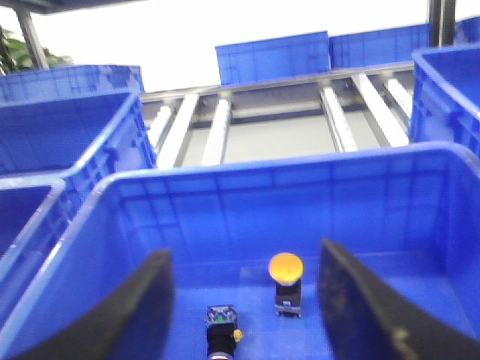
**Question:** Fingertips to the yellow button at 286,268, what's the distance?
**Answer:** about 0.302 m

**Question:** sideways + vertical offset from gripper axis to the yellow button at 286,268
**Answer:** 0.051 m to the right; 0.171 m down

